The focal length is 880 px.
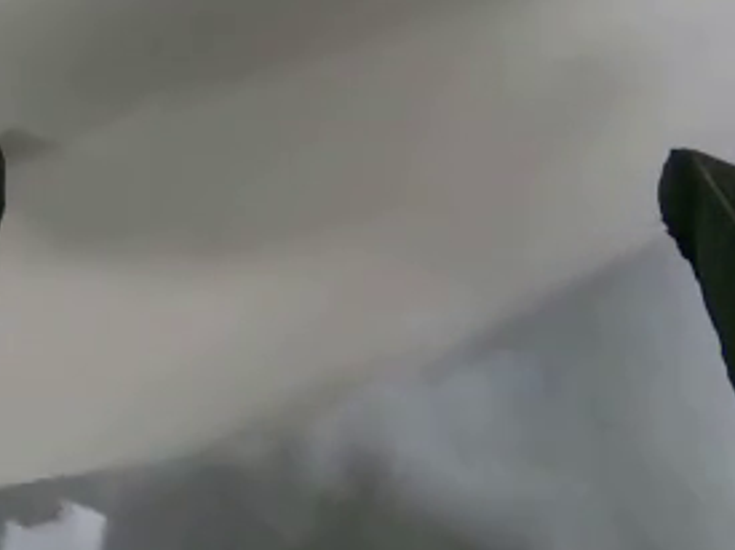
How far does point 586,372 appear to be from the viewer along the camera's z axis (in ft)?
2.201

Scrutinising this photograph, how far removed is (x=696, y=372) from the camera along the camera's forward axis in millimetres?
651

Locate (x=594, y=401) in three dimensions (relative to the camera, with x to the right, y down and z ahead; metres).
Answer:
(0.162, 0.089, 0.668)

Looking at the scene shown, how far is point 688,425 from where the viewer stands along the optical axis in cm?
64.7

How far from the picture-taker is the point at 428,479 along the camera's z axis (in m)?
0.695

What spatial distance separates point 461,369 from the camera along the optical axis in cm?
70.2

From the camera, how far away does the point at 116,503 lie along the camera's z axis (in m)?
0.774

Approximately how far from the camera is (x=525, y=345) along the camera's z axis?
0.688 meters

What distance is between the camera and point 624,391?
26.07 inches

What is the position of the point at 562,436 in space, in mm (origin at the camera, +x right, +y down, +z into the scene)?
(140, 115, 671)

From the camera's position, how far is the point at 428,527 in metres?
0.690

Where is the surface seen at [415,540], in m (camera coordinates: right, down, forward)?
(0.034, 0.198, 0.692)
